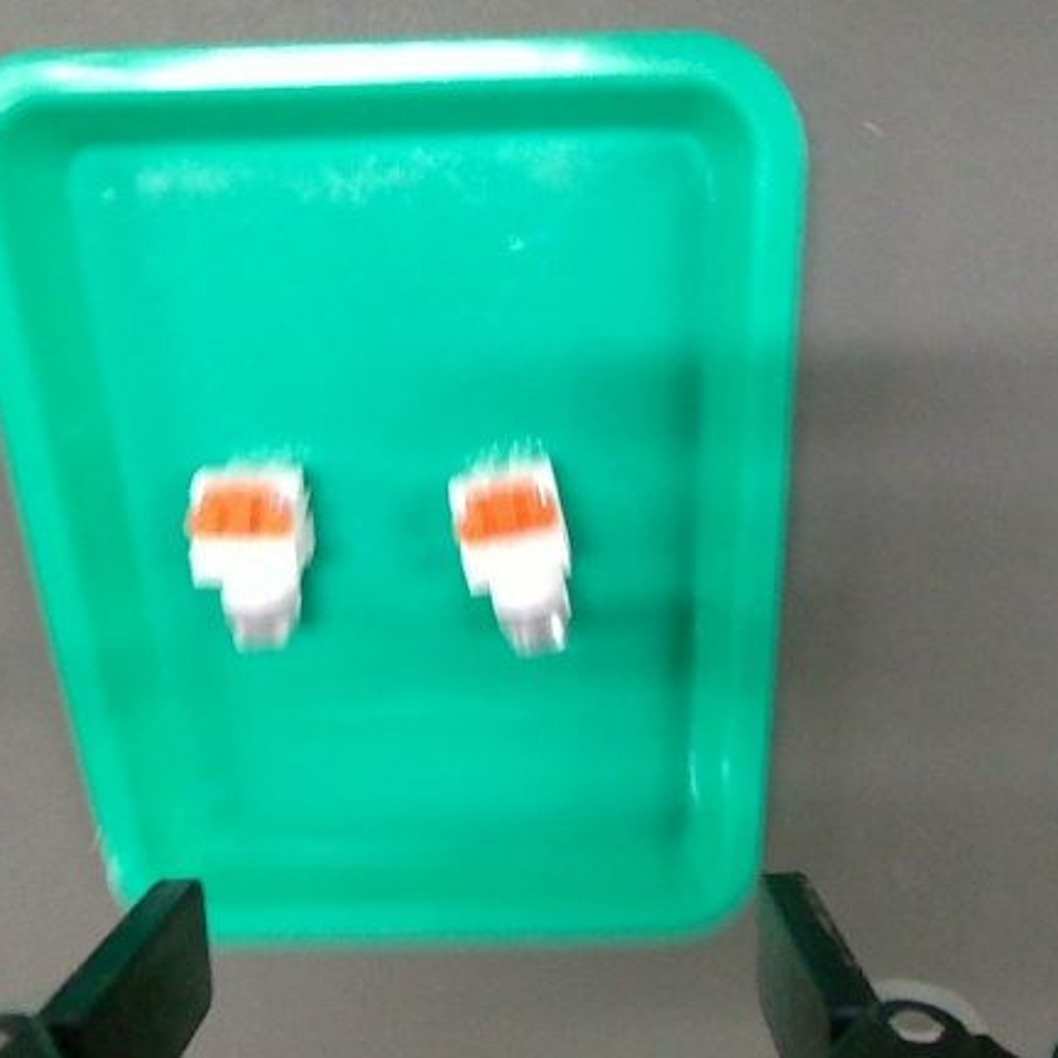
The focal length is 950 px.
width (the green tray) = 262 millimetres
